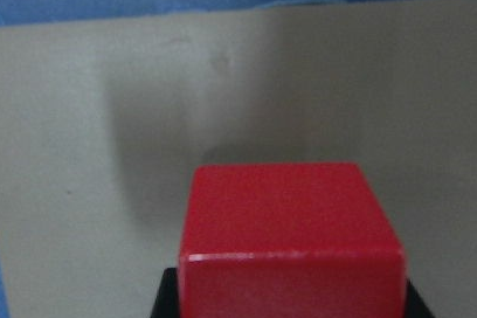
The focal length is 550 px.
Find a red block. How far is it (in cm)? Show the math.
Location: (291, 260)
Endpoints: (179, 271), (403, 271)
Span in the image = 403 − 179 = 224 px
Real span ≈ 4.9 cm
Depth = focal length × real span / span in the image = 550 × 4.9 / 224 = 12.0 cm
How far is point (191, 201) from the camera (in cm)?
14.2
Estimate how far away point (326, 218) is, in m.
0.132
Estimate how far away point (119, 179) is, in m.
0.174
